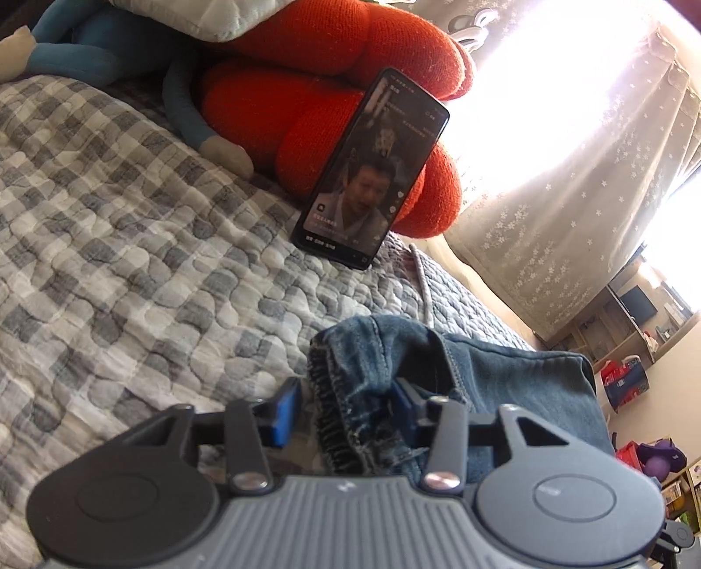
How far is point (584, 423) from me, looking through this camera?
The depth is 29.2cm.
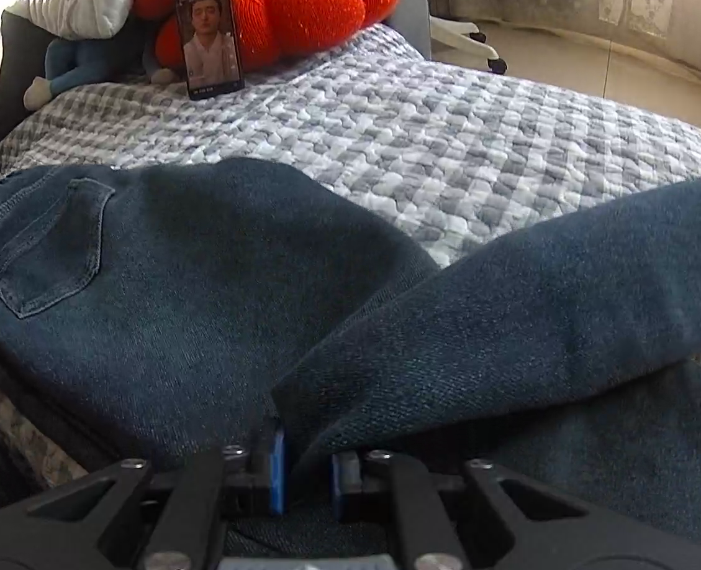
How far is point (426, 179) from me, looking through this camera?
The depth is 31.7cm.
